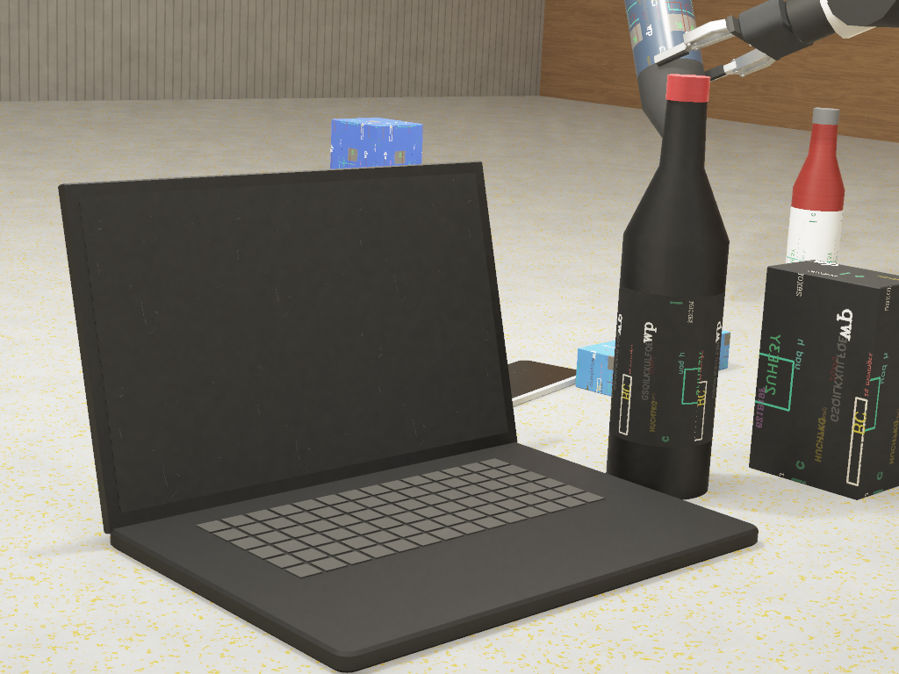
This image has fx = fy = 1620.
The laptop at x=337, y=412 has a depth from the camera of 1.141 m.
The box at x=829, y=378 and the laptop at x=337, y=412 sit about 0.364 m from each other.
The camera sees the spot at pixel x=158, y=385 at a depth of 1.047 m.
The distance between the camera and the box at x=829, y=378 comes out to 1.194 m.
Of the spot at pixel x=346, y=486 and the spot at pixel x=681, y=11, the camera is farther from the spot at pixel x=681, y=11.
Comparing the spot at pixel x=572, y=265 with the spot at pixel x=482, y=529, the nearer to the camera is the spot at pixel x=482, y=529.
